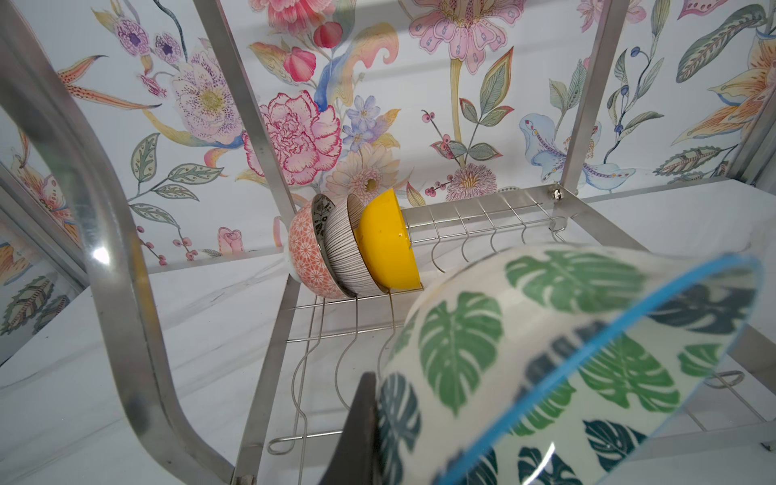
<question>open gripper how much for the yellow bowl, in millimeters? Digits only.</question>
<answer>49</answer>
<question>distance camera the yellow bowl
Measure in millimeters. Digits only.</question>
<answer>262</answer>
